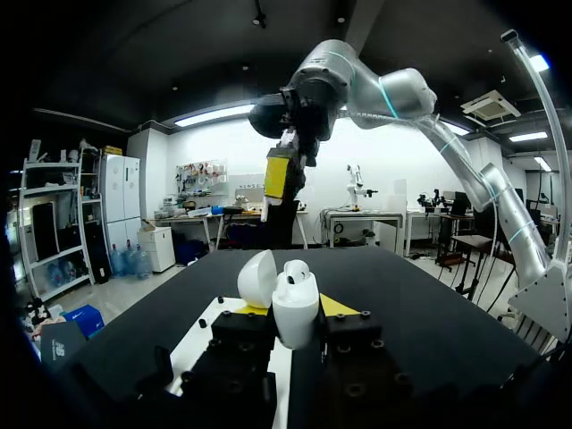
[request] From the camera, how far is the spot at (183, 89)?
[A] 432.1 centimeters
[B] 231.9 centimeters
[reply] B
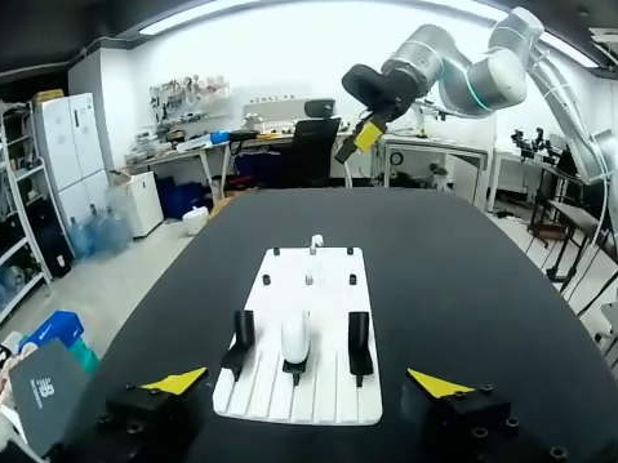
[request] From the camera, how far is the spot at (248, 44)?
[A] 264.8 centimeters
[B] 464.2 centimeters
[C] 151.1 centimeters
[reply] A
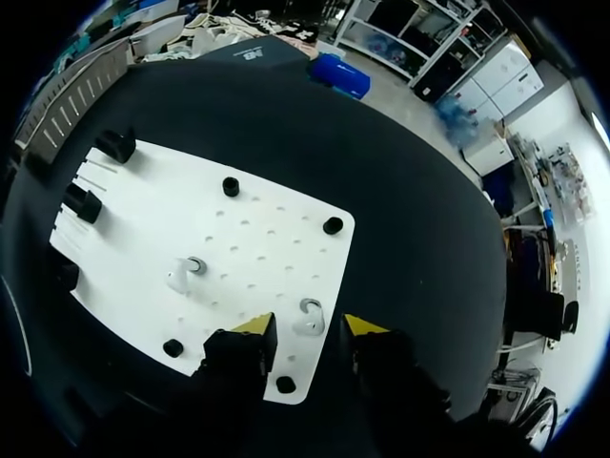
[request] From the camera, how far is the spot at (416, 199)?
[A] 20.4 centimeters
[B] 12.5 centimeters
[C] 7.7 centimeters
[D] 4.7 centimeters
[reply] A
